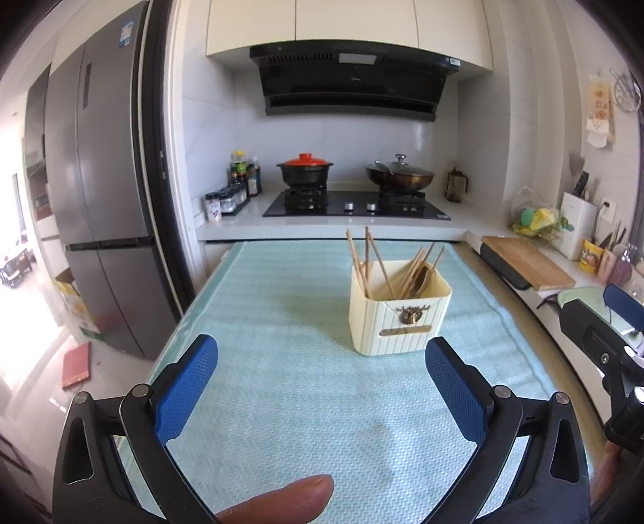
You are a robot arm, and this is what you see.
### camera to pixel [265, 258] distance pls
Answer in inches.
Around 29.3 inches.

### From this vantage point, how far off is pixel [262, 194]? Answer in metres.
Around 1.245 metres.

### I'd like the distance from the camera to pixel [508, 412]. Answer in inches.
Around 2.0 inches.

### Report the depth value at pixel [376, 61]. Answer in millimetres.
Around 776 millimetres.

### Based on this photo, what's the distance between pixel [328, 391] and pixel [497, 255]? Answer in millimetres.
Around 634 millimetres.

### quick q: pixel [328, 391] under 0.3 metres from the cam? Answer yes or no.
No.

